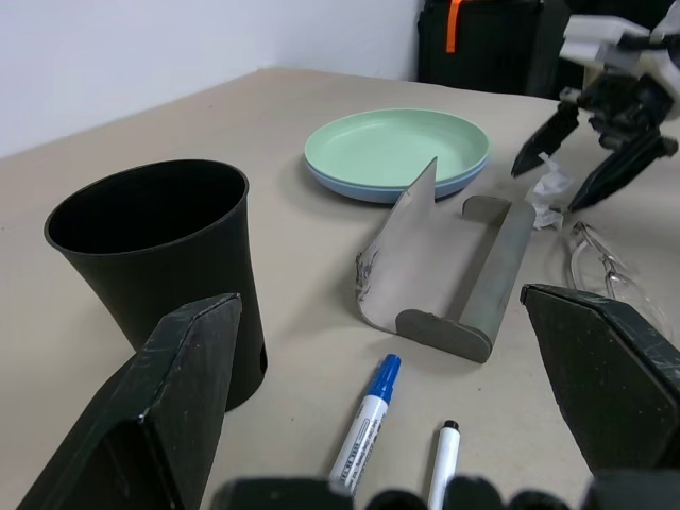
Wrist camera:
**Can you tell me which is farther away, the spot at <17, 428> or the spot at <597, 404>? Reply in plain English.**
It would be the spot at <17, 428>.

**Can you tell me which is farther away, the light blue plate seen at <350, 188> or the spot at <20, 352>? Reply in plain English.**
It would be the light blue plate seen at <350, 188>.

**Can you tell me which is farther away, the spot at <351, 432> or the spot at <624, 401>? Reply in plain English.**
It would be the spot at <351, 432>.

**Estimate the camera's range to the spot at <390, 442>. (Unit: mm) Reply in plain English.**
About 209 millimeters.

